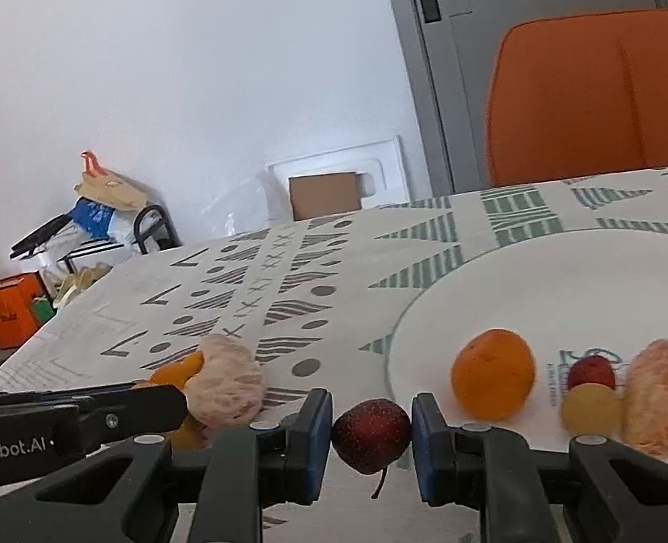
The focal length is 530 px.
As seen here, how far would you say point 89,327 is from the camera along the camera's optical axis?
0.48 metres

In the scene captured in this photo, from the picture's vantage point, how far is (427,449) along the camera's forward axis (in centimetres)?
9.7

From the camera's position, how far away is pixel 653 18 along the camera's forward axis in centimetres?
63.8

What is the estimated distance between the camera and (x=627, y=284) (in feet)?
0.90

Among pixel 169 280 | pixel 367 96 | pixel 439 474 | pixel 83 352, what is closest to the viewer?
pixel 439 474

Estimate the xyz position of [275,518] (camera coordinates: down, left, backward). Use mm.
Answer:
(113, 28, -225)

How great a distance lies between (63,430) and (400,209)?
433mm

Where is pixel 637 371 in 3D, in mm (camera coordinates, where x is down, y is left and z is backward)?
(46, -140, -215)

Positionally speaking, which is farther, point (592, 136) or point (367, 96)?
point (367, 96)

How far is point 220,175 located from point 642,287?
175.0 cm

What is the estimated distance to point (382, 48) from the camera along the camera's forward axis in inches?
62.00

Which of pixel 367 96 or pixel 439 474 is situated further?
pixel 367 96

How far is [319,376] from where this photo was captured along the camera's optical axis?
316 mm

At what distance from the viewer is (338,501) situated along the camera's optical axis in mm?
225

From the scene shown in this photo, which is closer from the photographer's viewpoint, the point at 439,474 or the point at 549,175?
the point at 439,474

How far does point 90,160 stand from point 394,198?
118.4cm

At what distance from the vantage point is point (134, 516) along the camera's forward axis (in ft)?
0.22

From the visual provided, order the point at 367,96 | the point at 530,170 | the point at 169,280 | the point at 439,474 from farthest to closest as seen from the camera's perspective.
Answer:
the point at 367,96
the point at 530,170
the point at 169,280
the point at 439,474

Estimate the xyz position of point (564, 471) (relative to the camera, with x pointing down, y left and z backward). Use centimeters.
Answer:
(3.4, -3.9, -8.0)

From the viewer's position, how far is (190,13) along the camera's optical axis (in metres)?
1.64

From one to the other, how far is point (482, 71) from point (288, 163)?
715 millimetres

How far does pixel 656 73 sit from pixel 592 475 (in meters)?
0.78

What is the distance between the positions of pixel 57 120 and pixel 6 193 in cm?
49.8
